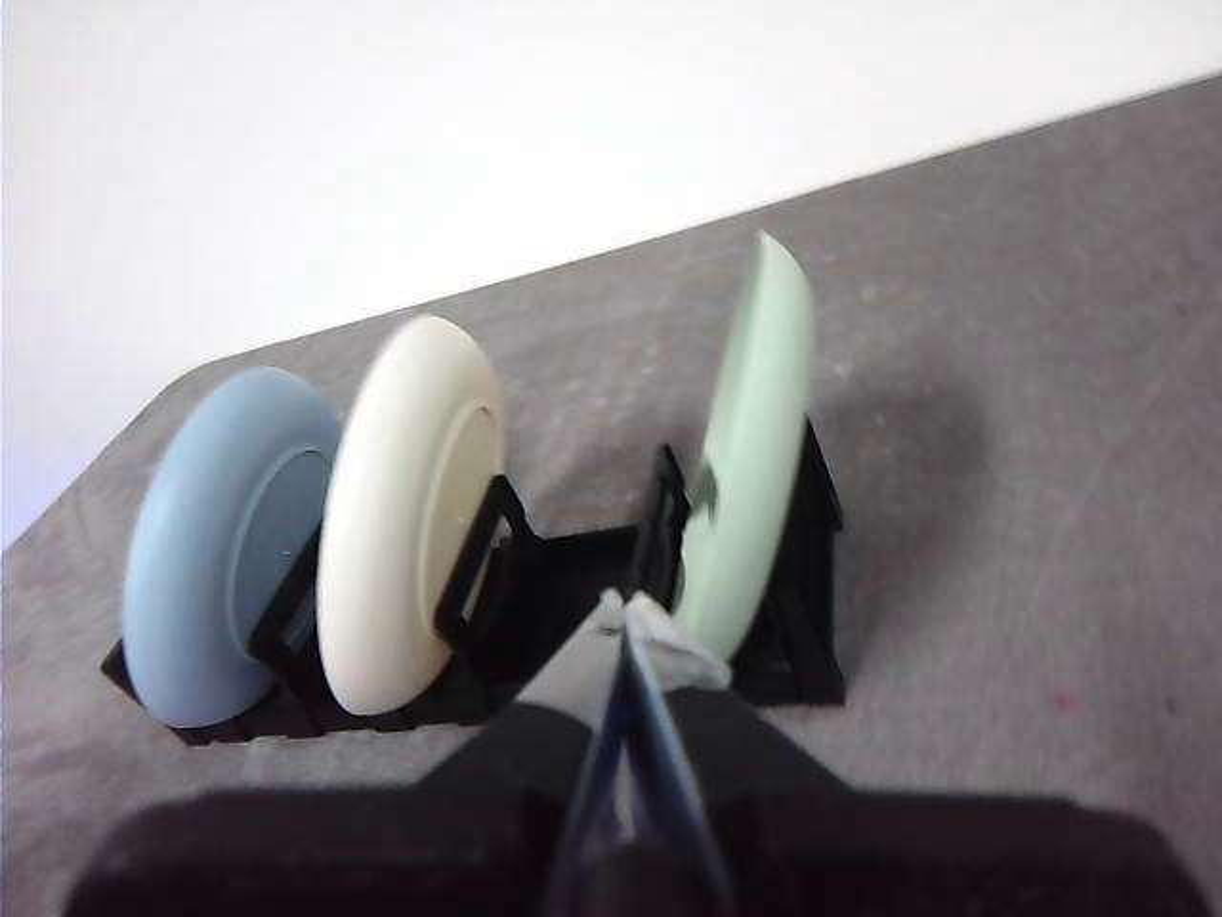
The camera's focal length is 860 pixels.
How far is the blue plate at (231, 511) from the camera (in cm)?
44.4
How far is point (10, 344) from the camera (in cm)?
112.2
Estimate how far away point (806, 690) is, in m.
0.378
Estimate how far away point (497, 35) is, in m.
0.740
